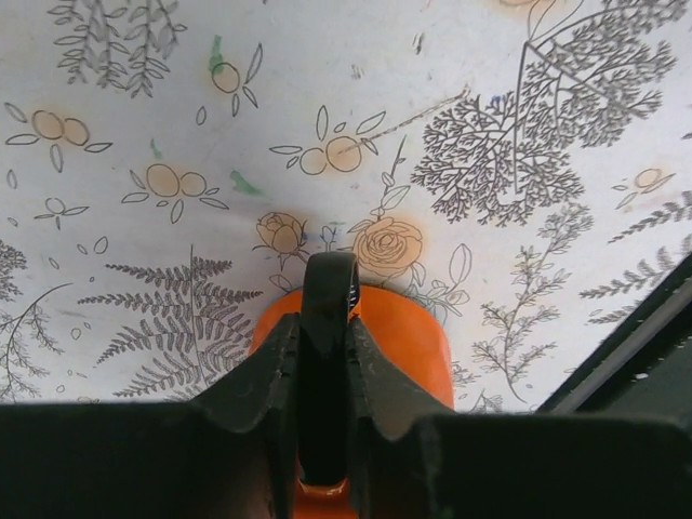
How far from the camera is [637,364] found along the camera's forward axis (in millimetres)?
233

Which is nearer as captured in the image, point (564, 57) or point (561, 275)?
point (564, 57)

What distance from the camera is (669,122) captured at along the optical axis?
0.14 meters

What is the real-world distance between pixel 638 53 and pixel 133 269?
7.17 inches

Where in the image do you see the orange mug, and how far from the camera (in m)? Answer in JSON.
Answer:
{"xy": [410, 346], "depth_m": 0.168}

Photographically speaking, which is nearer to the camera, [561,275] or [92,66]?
[92,66]

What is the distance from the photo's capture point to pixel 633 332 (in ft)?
0.70

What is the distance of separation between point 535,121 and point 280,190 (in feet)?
0.27

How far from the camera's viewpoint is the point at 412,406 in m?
0.08

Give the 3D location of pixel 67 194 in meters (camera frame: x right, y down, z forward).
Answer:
(-0.096, -0.022, 0.155)

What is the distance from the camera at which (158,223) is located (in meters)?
0.17

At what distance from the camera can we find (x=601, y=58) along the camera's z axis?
131 millimetres

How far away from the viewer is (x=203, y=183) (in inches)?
6.08

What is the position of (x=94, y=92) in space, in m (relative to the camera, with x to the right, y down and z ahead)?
(-0.073, -0.049, 0.132)

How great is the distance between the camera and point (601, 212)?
16.7 cm

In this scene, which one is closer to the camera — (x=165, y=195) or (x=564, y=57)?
(x=564, y=57)

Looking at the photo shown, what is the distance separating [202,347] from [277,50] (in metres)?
0.14

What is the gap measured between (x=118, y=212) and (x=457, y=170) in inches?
4.64
